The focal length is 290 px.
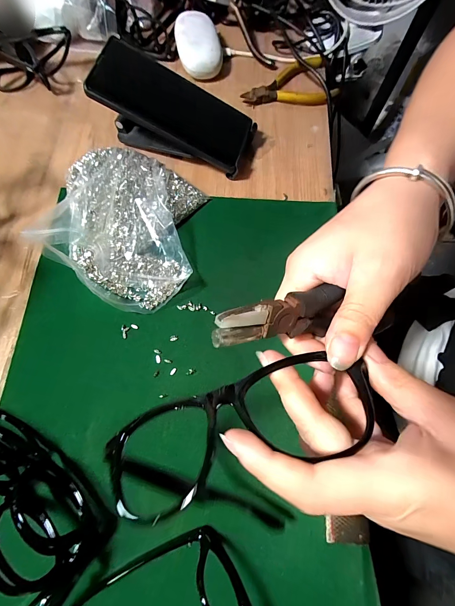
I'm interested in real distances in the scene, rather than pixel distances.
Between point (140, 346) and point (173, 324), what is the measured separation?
37mm

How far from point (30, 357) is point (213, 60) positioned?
405 millimetres

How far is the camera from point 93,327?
0.279 meters

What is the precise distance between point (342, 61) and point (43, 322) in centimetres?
51.3

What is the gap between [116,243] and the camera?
0.968 ft

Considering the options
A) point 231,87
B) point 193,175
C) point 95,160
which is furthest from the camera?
point 231,87

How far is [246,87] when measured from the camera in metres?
0.390

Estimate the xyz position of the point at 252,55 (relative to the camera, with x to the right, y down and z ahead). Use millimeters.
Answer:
(34, -334, 410)

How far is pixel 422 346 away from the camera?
0.297m

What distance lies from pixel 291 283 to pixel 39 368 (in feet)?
0.807

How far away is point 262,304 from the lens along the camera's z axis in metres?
0.141

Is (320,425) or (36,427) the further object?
(36,427)

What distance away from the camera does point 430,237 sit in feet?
0.466

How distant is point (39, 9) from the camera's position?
37.9 cm

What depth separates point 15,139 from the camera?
0.359 metres

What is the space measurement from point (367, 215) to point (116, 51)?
0.310m

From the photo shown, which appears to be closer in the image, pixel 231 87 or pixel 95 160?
pixel 95 160

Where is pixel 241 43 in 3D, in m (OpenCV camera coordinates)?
(0.021, -0.384, 0.450)

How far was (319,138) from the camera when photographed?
368 mm

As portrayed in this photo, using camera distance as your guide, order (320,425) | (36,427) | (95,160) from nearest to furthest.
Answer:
(320,425)
(36,427)
(95,160)

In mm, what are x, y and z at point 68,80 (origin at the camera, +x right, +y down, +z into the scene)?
(-210, -293, 395)

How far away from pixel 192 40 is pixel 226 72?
0.174ft

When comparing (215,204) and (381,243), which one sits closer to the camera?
(381,243)
